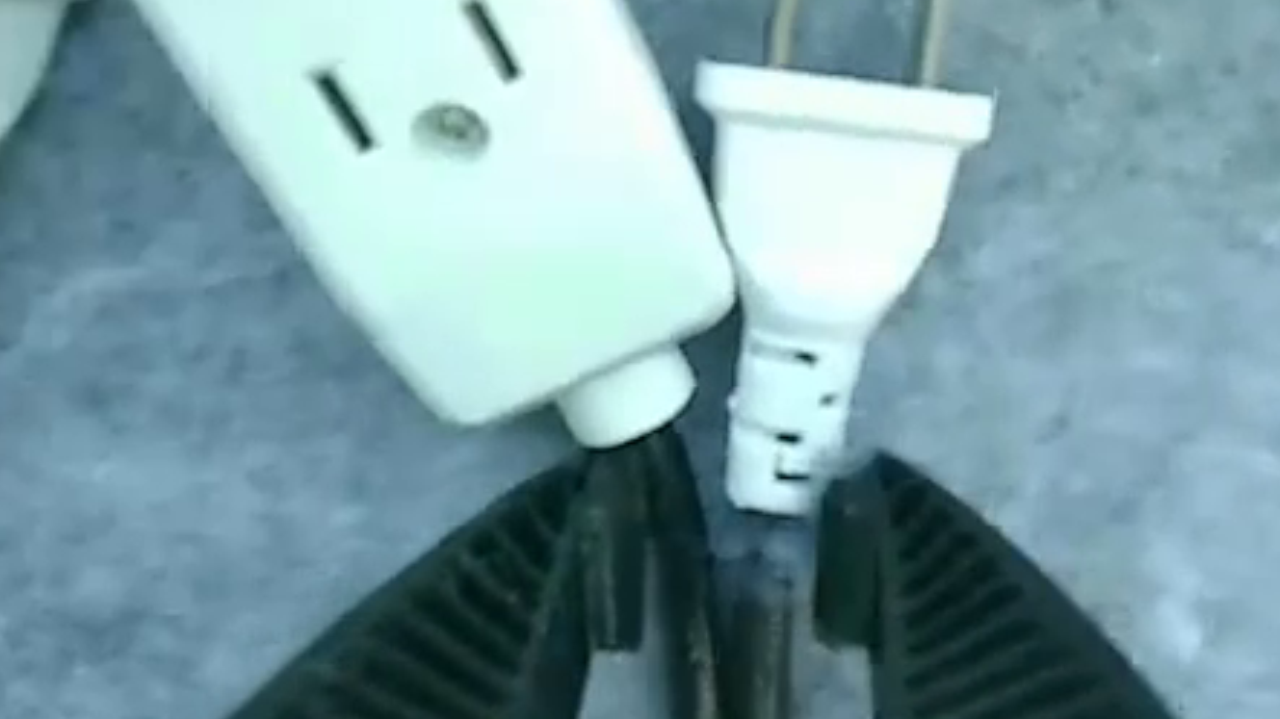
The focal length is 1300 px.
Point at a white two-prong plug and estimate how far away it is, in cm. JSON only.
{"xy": [839, 194], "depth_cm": 10.5}
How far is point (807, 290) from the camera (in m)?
0.107
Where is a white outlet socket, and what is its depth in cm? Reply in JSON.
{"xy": [414, 76], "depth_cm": 9.9}
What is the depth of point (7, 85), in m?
0.117
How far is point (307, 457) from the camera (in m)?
0.126
